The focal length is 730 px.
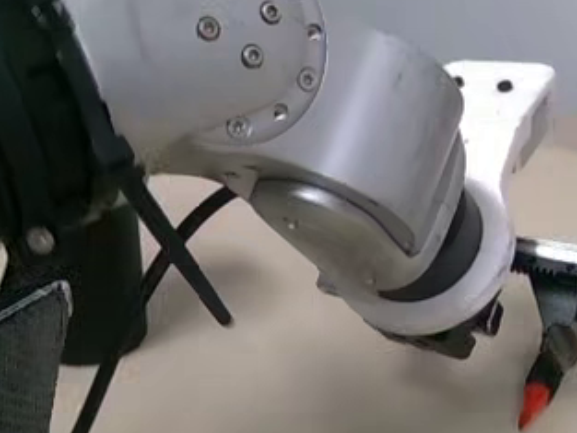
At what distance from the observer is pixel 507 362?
337mm

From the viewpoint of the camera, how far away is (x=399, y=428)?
299mm

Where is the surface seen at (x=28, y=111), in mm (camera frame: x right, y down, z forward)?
(-56, -23, 156)

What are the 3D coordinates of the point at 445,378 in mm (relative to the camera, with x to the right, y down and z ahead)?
(71, 74, 329)

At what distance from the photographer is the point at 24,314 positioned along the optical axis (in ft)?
0.28

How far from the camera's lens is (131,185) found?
0.17m

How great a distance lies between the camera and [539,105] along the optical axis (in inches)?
11.70

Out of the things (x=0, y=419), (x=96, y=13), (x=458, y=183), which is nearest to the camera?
(x=0, y=419)

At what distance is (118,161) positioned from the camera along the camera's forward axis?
166 mm

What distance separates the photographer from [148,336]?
381mm

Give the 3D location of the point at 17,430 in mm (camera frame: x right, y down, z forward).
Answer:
(-30, 24, 77)

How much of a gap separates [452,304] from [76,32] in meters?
0.14

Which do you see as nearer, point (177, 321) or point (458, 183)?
point (458, 183)

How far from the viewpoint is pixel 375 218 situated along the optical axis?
0.652ft

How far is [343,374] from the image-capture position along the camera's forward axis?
0.34 metres

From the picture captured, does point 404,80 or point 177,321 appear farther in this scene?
point 177,321

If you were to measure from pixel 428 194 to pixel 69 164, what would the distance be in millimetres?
99

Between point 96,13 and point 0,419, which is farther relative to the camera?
point 96,13

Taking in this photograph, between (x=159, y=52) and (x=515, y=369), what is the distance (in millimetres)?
239

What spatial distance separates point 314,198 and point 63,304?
0.10 metres

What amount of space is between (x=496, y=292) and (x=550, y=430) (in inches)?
3.24

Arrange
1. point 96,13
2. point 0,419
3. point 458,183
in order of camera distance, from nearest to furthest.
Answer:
point 0,419 → point 96,13 → point 458,183
